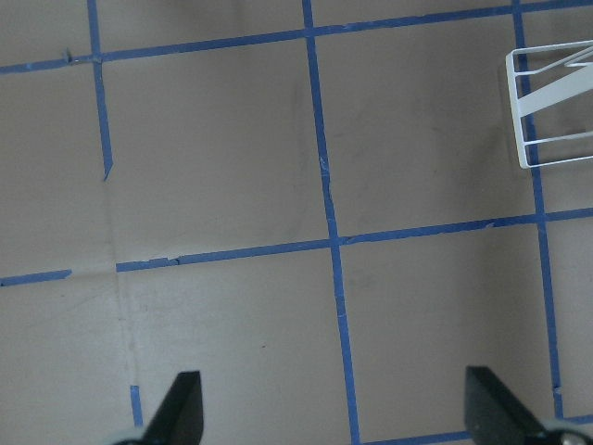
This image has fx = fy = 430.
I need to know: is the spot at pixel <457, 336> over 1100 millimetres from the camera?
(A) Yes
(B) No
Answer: (B)
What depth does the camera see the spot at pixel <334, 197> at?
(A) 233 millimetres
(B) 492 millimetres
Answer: (B)
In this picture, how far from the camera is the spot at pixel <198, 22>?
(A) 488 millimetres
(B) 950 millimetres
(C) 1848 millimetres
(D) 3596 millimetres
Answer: (A)
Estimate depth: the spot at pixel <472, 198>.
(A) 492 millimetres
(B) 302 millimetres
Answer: (A)
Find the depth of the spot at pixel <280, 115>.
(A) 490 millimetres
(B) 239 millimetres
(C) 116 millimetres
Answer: (A)
